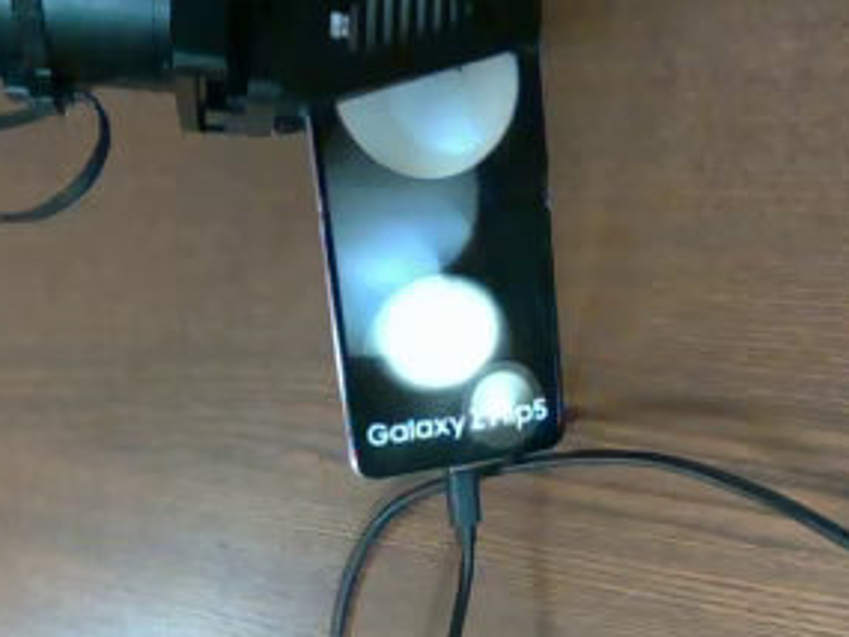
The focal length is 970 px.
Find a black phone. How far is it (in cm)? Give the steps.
Pixel: (439, 233)
Edge pixels: (328, 279), (550, 253)
Size in pixels = sqrt((550 - 328)^2 + (279 - 253)^2) = 224 px
Real size: about 7.1 cm
Distance = focal length * real size / size in pixels = 970 * 7.1 / 224 = 30.7 cm
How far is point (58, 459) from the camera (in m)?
0.449
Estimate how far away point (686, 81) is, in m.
0.296
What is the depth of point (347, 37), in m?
0.256
